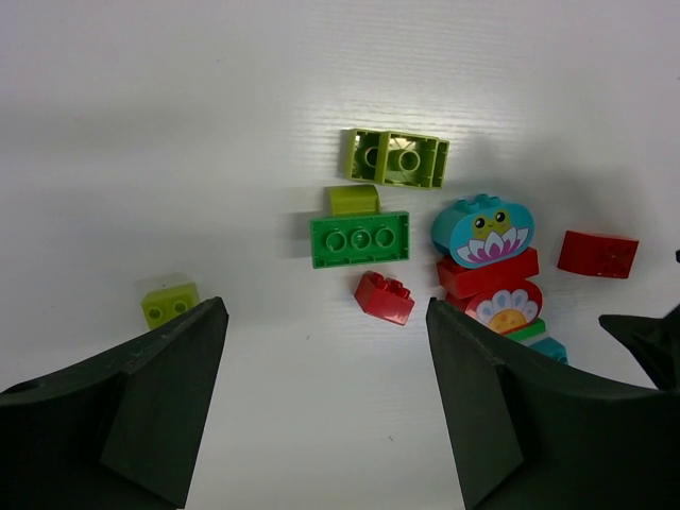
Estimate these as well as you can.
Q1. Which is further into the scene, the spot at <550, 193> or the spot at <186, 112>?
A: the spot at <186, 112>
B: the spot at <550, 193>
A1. B

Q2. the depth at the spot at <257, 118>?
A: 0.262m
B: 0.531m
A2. A

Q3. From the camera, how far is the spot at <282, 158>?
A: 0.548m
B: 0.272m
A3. B

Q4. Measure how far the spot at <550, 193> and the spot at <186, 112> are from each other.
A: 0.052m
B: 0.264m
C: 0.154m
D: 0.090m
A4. B

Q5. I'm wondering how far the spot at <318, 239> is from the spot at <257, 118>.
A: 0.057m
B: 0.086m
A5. B

